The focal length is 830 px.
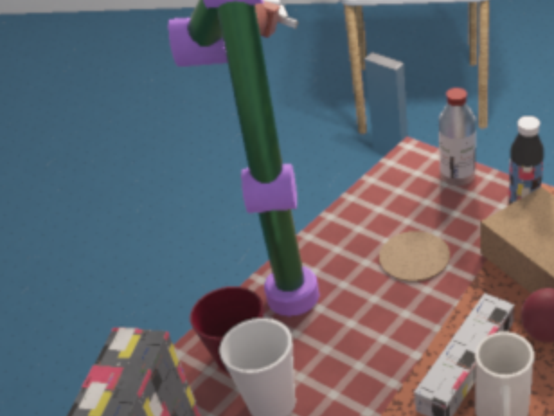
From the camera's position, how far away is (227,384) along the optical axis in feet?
3.557

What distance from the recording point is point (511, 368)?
964 millimetres

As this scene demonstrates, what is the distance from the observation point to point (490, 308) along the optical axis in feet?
3.448

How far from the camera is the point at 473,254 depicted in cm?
119.0

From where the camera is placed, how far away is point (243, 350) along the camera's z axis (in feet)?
3.345

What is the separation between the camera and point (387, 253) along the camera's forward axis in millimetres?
1216

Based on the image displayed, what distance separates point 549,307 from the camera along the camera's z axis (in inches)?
39.27

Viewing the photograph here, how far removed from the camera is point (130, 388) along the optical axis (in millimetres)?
850
